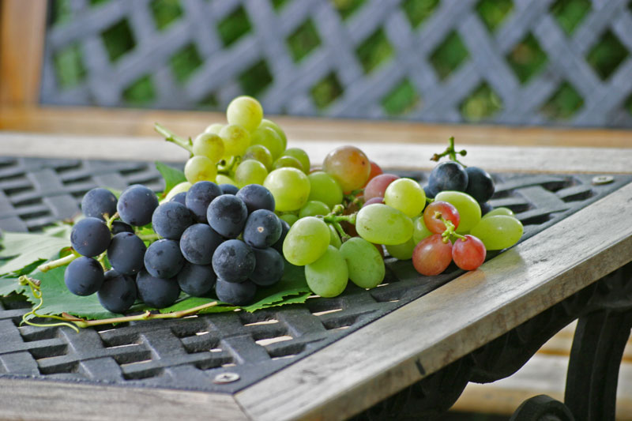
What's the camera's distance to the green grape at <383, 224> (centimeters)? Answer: approximately 47.3 centimeters
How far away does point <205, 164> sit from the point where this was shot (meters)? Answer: approximately 0.506 meters
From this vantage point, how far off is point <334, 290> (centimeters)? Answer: approximately 47.0 centimeters
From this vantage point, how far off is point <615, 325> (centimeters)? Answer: approximately 57.7 centimeters
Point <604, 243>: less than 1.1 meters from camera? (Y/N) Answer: Y
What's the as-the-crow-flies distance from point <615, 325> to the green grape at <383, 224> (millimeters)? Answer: approximately 174 millimeters
